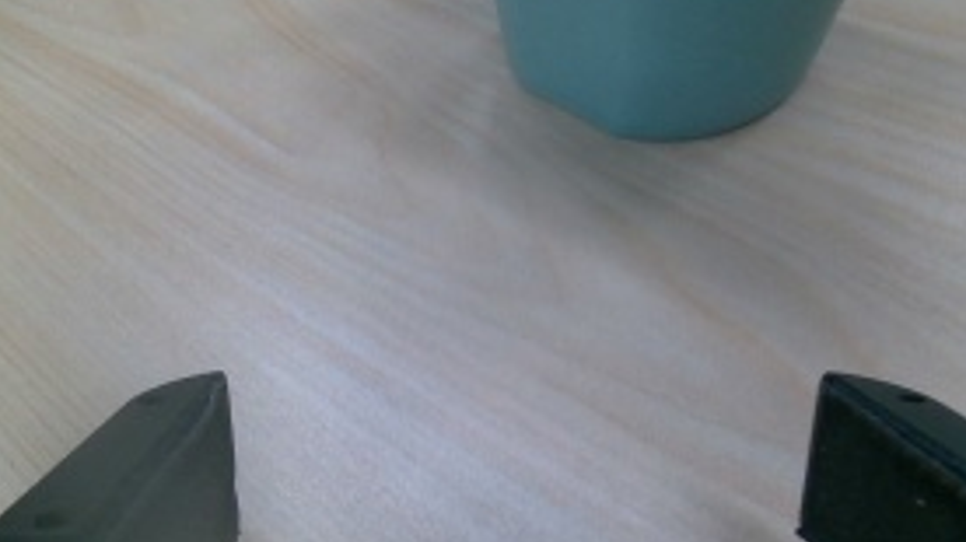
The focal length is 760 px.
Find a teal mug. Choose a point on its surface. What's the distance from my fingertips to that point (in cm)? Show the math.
Where the fingertips would meet: at (514, 410), depth ≈ 11.2 cm
Teal mug: at (663, 36), depth ≈ 14.1 cm
Forward = object depth - fingertip depth = 14.1 - 11.2 = 2.9 cm
Right of the fingertips ≈ 3.0 cm
Down from the fingertips ≈ -6.8 cm
Total distance = √(forward² + right² + down²) = √(2.9² + 3.0² + (-6.8)²) = 8.0 cm
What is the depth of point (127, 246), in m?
0.164
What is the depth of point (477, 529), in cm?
12.4
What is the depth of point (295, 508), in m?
0.129
